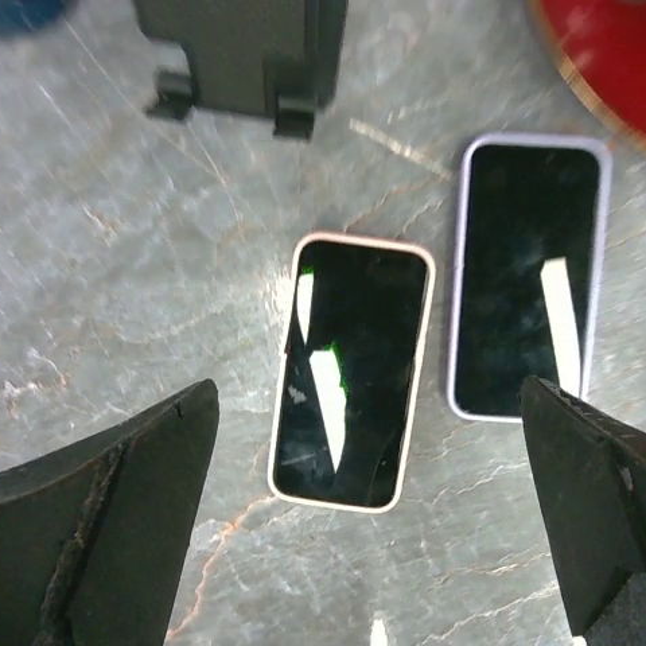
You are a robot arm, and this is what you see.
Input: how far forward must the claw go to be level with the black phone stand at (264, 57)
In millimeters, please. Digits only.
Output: 130
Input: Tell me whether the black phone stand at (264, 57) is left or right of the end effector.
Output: left
